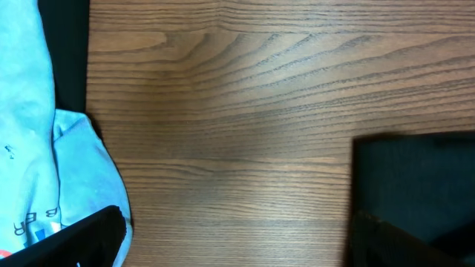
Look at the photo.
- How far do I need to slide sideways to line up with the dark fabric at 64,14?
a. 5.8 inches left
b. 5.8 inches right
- a.
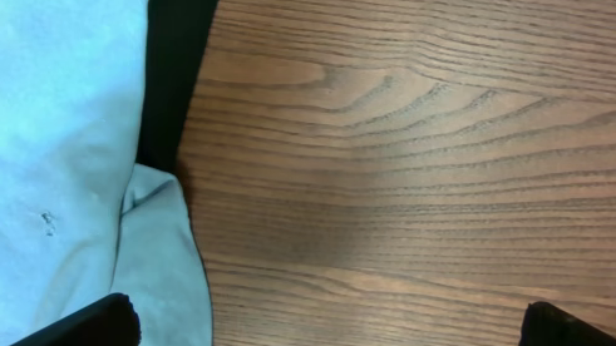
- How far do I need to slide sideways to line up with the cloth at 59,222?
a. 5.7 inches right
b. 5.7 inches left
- b.
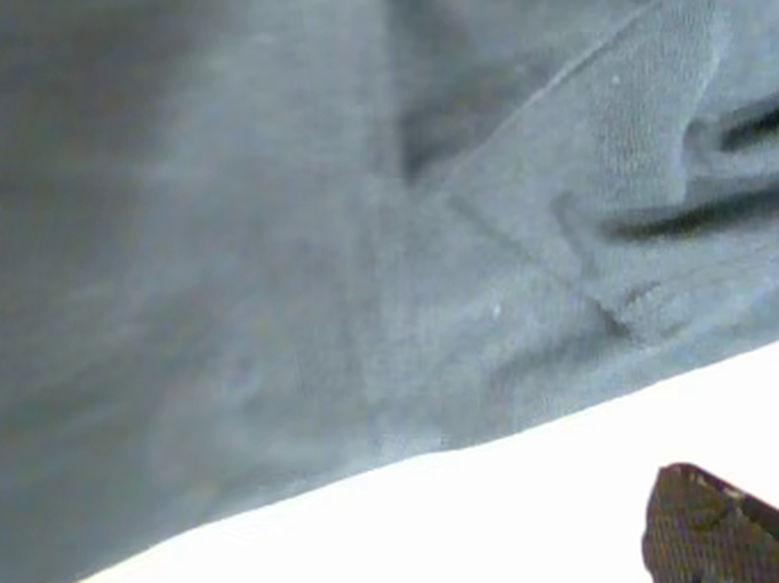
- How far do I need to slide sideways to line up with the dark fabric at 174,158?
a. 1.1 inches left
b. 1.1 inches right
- a.
